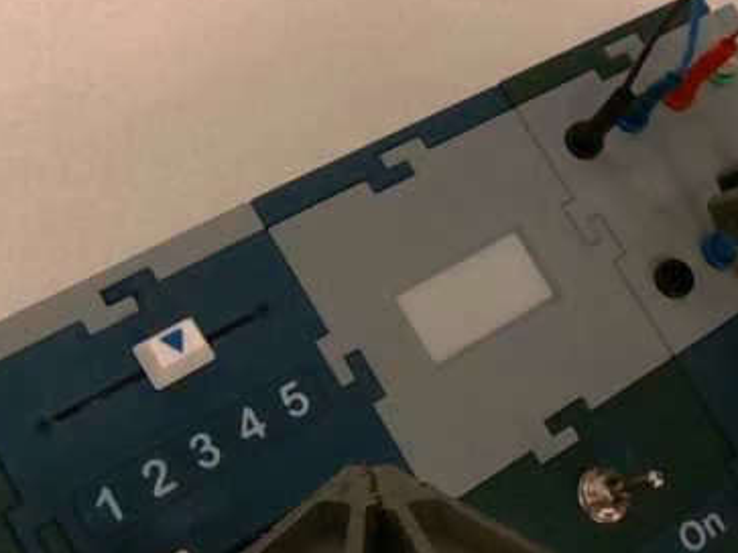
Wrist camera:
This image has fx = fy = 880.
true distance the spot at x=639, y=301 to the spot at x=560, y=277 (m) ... 0.029
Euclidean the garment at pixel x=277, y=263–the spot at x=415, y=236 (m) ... Garment not visible
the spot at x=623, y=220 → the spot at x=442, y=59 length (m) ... 0.142
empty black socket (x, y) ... x=671, y=281
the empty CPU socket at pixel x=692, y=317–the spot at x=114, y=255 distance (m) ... Not in frame
